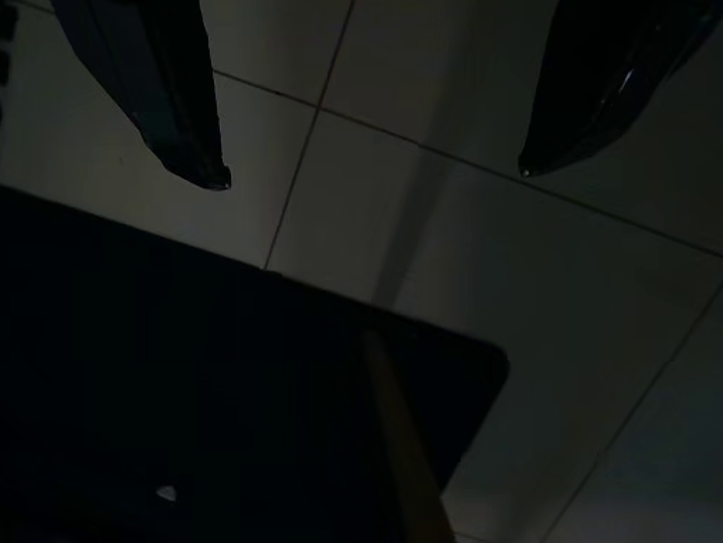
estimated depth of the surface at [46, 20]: 62.4 centimetres
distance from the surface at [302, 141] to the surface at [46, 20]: 32.7 centimetres
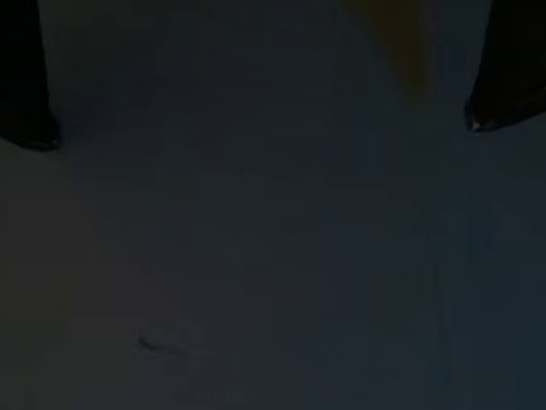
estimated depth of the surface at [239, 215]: 10.2 centimetres
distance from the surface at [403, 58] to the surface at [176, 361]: 5.1 centimetres
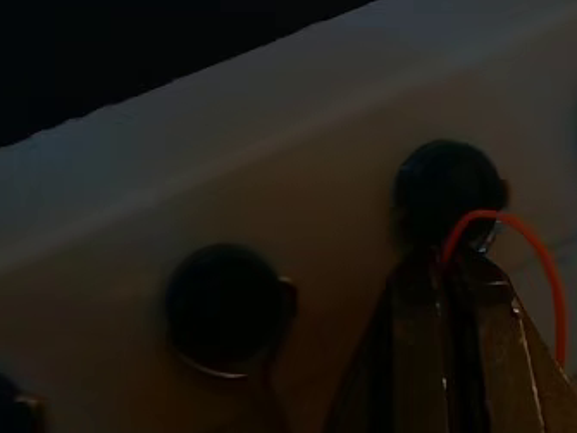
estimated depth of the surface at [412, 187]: 11.8 centimetres
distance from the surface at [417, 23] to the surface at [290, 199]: 4.1 centimetres
